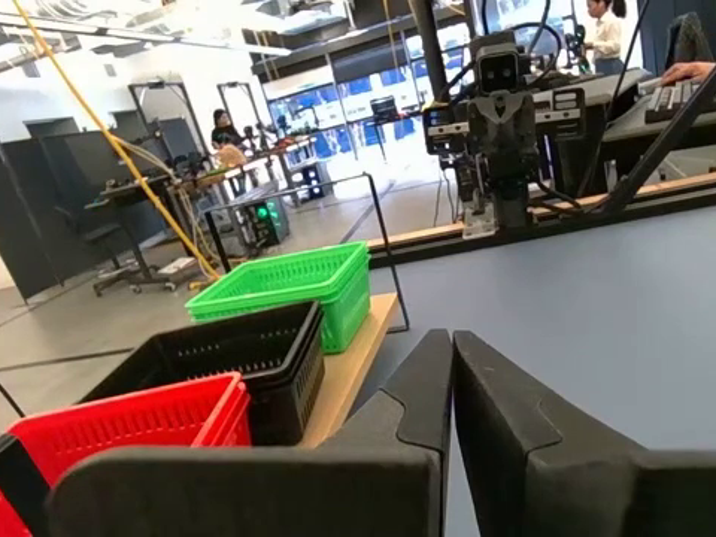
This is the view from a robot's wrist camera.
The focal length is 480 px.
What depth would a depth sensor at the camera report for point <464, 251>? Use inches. The z-distance from the camera to point <464, 251> is 29.4 inches.
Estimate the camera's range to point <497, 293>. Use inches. The estimated depth of point <497, 293> from the camera is 22.5 inches.
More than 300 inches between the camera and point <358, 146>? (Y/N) N
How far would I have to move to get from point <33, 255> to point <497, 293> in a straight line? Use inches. From point <33, 255> to point <497, 293> it is 207.7 inches.
